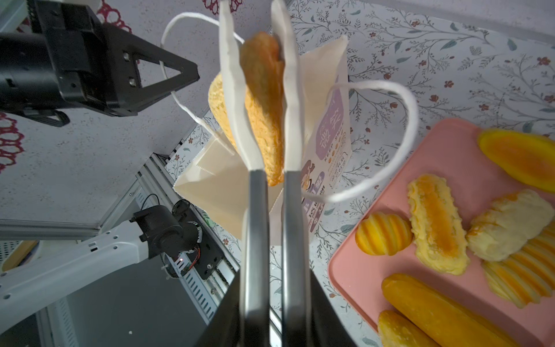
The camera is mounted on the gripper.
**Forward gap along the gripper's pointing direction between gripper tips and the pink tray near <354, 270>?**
17.8 cm

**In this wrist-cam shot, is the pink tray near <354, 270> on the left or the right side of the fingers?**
right

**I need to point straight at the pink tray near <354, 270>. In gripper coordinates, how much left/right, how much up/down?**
14.9 cm to the right; 23.1 cm down

